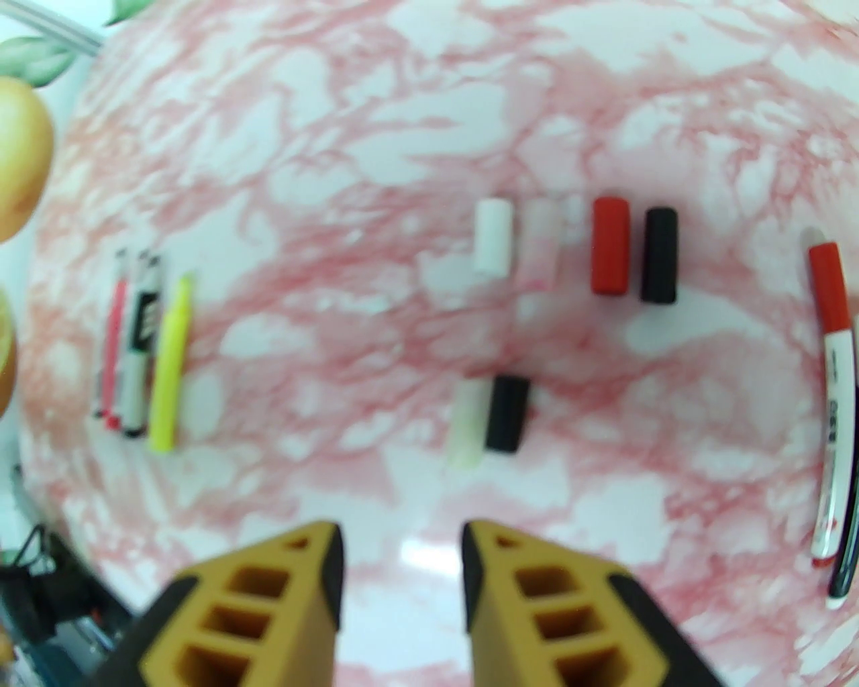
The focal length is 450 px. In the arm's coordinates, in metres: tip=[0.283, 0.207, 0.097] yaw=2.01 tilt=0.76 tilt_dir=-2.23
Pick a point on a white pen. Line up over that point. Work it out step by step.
White pen: pixel (147, 284)
Spot straight below the gripper: (502, 477)
Offset right in the picture ≈ -0.235 m
Offset up in the picture ≈ 0.111 m
Picture right, in the arm's axes = (cos(yaw), sin(yaw)) = (cos(2.01), sin(2.01)) = (-0.425, 0.905)
Picture up, in the arm's axes = (-sin(yaw), cos(yaw)) = (-0.905, -0.425)
Move = offset right · picture right + offset up · picture up = -0.235 · (-0.425, 0.905) + 0.111 · (-0.905, -0.425) = (-0.001, -0.260) m
New position = tip + move = (0.283, 0.207) + (-0.001, -0.260) = (0.282, -0.053) m
Distance to move = √((-0.001)² + (-0.260)²) = 0.260 m
Lined up before the move (within 0.02 m)? 0.260 ≥ 0.02, so no
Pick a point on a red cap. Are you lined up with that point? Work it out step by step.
Red cap: pixel (609, 251)
Spot straight below the gripper: (502, 477)
Offset right in the picture ≈ 0.049 m
Offset up in the picture ≈ 0.086 m
Picture right, in the arm's axes = (cos(yaw), sin(yaw)) = (cos(2.01), sin(2.01)) = (-0.425, 0.905)
Picture up, in the arm's axes = (-sin(yaw), cos(yaw)) = (-0.905, -0.425)
Move = offset right · picture right + offset up · picture up = 0.049 · (-0.425, 0.905) + 0.086 · (-0.905, -0.425) = (-0.099, 0.008) m
New position = tip + move = (0.283, 0.207) + (-0.099, 0.008) = (0.184, 0.215) m
Distance to move = √((-0.099)² + 0.008²) = 0.099 m
Lined up (within 0.02 m)? 0.099 ≥ 0.02, so no
